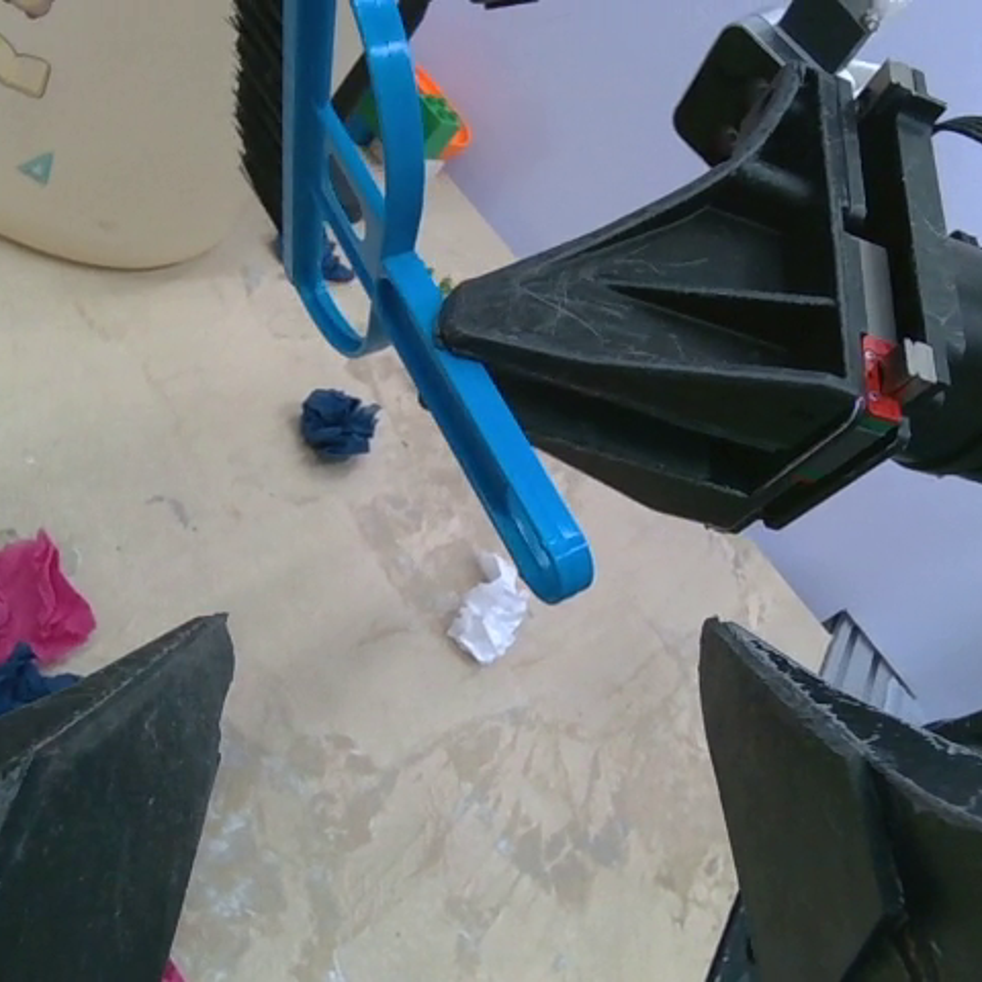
What's the spacing between the jaw tips and the pink scrap near <29, 608> in mm? A rough figure will do. Reply in plain English.

231 millimetres, roughly.

How far are the gripper fingertips from the blue brush in mm? A rough figure will do. Reply in plain English.

43 millimetres away.

